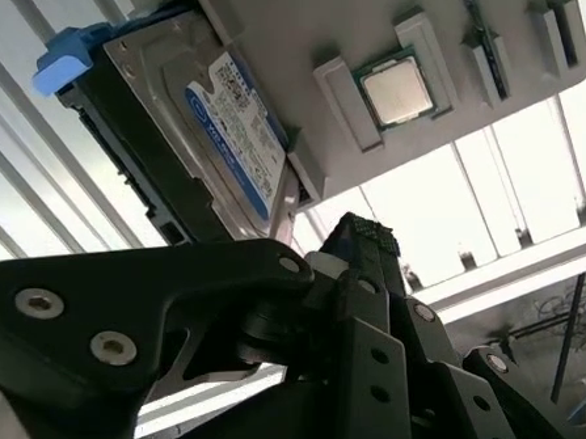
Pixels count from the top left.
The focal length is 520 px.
Question: Give your best guess for how wide the processor chip at (392, 84) is. Answer in inches. Digits only.
Answer: 1.2

Question: Estimate how far from the lens the processor chip at (392, 84) is. Answer in inches. Digits only.
Answer: 11.1

